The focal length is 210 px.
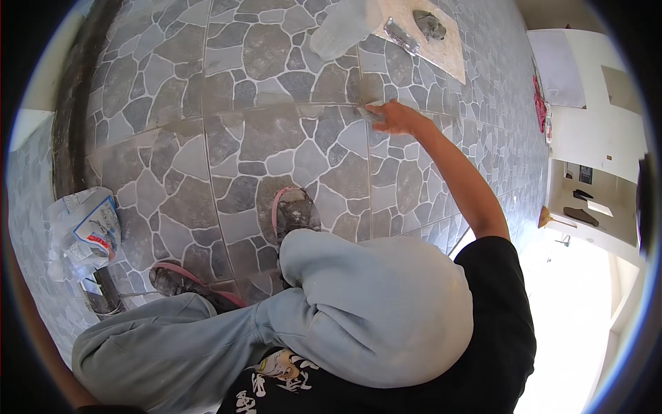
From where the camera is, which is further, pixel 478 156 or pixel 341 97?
pixel 478 156

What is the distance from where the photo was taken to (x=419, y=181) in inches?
25.77

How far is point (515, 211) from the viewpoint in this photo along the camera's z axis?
1217 mm

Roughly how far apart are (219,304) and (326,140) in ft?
1.529

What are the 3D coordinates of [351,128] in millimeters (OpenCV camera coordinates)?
(57, -205, 522)

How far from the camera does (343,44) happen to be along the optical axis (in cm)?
34.6

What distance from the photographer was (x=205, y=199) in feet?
1.398

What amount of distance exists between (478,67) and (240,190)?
3.943 ft

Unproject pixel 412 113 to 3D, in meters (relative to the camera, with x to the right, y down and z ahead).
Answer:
(0.172, -0.194, 0.385)

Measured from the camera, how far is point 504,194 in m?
1.024

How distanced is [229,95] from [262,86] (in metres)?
0.078

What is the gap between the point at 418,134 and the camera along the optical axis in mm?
377

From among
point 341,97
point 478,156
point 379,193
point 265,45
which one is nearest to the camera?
point 265,45

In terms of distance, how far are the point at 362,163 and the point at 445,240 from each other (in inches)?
21.23

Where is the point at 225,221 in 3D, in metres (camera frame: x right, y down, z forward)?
(-0.241, 0.031, 0.455)

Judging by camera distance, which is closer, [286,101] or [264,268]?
[286,101]

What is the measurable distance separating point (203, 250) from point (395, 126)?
52.3cm

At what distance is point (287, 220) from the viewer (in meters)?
0.465

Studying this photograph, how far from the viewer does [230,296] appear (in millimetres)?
459

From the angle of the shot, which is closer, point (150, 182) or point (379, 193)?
point (150, 182)

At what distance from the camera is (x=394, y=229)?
2.158ft

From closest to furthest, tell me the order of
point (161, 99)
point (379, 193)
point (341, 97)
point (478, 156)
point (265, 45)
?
point (161, 99) < point (265, 45) < point (341, 97) < point (379, 193) < point (478, 156)

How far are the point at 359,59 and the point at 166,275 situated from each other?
74.7cm
